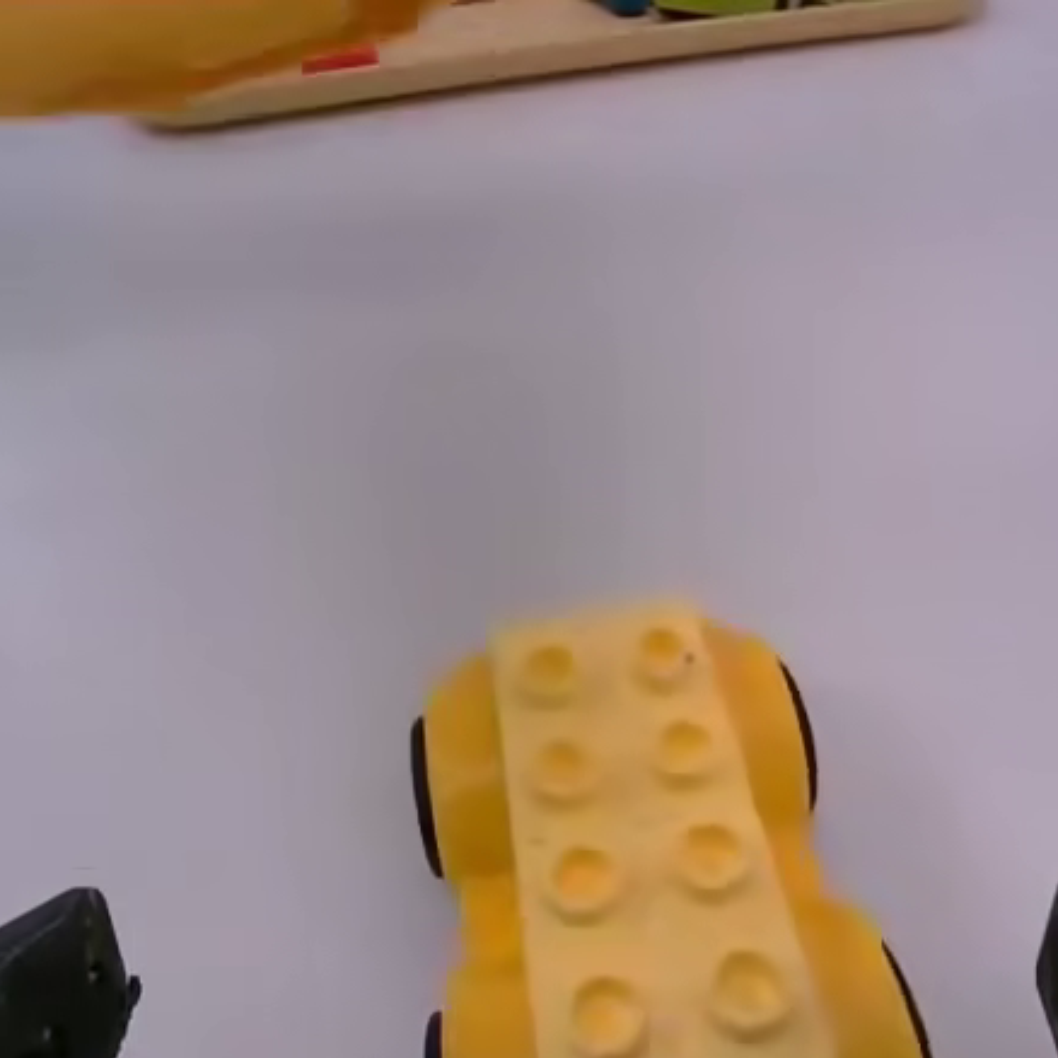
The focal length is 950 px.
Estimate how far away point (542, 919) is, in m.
0.11
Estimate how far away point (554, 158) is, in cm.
34.4
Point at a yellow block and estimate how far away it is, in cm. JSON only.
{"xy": [682, 1032], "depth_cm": 10.5}
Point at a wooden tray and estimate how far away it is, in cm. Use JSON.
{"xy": [467, 47], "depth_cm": 41.6}
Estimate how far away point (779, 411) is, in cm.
24.1
